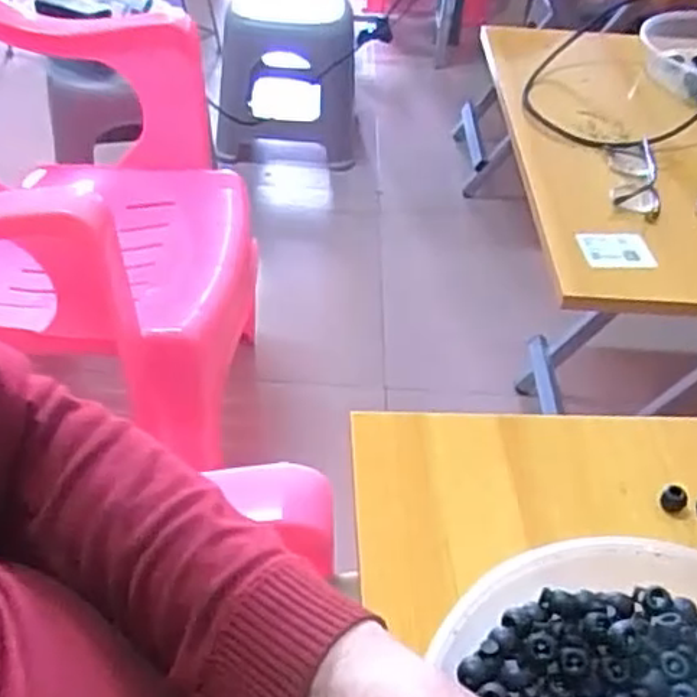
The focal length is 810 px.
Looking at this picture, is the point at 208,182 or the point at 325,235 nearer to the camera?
the point at 208,182

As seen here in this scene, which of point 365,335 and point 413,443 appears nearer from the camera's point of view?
point 413,443

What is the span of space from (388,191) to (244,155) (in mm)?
343

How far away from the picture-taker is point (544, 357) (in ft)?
4.104

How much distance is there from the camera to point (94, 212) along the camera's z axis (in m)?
0.701

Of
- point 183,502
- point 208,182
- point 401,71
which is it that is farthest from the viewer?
point 401,71

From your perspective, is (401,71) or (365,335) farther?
(401,71)

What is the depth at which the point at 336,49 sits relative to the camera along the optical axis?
1.746 metres

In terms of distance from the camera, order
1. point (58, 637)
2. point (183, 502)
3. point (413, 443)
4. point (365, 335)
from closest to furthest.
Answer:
point (58, 637)
point (183, 502)
point (413, 443)
point (365, 335)

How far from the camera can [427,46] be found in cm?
236.6

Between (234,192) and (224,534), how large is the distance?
2.675 ft

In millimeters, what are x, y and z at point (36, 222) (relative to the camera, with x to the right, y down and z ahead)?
(-262, -106, 681)

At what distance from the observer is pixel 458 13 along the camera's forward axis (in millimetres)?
2228

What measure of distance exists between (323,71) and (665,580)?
1602 millimetres

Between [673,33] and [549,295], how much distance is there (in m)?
0.571

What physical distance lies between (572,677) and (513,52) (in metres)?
0.982

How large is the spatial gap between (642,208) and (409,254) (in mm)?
909

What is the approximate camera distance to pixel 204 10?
2.276 m

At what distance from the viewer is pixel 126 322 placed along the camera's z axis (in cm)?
80.7

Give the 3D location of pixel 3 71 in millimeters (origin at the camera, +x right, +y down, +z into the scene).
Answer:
(-917, -736, 2159)

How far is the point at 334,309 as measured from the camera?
1625mm

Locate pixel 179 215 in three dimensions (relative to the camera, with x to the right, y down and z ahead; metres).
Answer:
(-0.222, -0.174, 1.063)

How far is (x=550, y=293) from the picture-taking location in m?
1.539
